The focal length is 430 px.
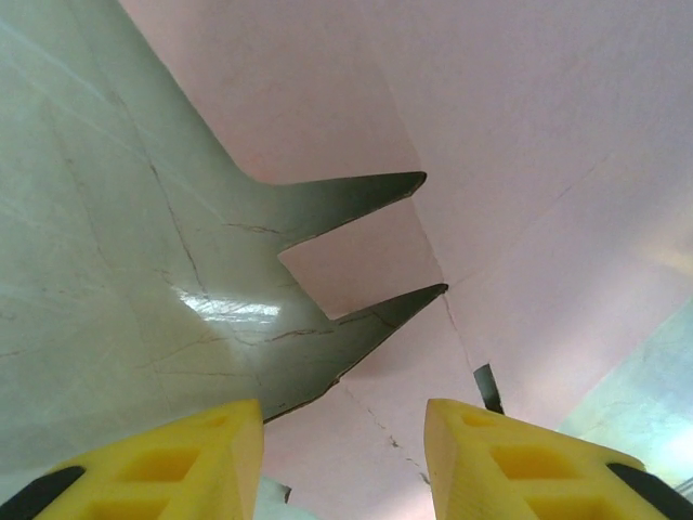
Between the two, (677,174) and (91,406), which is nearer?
(91,406)

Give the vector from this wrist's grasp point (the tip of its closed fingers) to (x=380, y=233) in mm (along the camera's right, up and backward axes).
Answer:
(8, 42, -5)

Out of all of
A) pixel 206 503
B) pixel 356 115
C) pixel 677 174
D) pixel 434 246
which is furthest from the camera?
pixel 677 174

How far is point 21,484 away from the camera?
0.270 feet

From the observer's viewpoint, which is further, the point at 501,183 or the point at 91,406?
the point at 501,183

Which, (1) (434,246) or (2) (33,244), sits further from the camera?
(1) (434,246)

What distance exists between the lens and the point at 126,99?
0.06m

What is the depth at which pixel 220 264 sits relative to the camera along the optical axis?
83mm

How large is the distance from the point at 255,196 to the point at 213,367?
39 mm

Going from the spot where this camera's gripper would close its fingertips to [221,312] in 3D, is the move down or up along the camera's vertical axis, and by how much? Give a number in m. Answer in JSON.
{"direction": "up", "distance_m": 0.025}

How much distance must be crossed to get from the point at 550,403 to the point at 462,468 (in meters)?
0.15

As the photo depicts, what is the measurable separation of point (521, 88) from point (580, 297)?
96 millimetres

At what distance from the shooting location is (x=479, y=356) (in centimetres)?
14.4

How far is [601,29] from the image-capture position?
0.11 metres

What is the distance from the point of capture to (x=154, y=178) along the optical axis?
0.230ft

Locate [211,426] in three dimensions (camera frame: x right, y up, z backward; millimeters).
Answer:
(-24, -30, -77)

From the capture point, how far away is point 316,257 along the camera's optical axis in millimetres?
92

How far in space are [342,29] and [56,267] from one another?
0.204ft

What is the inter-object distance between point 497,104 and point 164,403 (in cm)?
10.1

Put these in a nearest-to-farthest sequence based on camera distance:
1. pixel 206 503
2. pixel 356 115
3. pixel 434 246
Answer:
pixel 206 503
pixel 356 115
pixel 434 246

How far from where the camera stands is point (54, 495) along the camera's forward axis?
0.06m

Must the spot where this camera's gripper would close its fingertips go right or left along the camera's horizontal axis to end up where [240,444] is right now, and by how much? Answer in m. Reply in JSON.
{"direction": "left", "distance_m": 0.019}

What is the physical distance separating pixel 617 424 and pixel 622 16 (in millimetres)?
250

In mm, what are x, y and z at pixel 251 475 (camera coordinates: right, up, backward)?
(-17, -42, -83)

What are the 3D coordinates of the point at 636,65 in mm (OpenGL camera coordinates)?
(83, 55, -119)

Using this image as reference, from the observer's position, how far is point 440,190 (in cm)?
10.2

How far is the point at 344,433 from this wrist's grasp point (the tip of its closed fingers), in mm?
35
